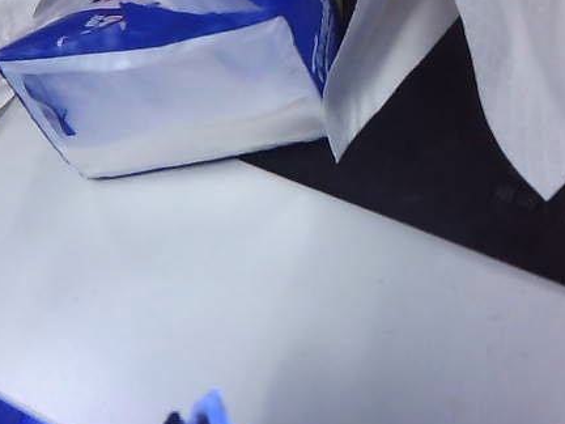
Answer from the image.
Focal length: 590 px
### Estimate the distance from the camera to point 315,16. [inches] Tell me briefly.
Point 315,16 lies at roughly 6.5 in from the camera.

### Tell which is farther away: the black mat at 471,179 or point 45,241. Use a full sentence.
Comparing how far the black mat at 471,179 and point 45,241 are from the camera, the farther is point 45,241.

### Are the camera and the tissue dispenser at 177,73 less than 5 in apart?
no

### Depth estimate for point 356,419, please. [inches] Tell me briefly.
From the lens, point 356,419 is about 5.9 in away.

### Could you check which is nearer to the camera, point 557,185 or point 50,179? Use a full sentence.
Of point 557,185 and point 50,179, the shallower in depth is point 557,185.

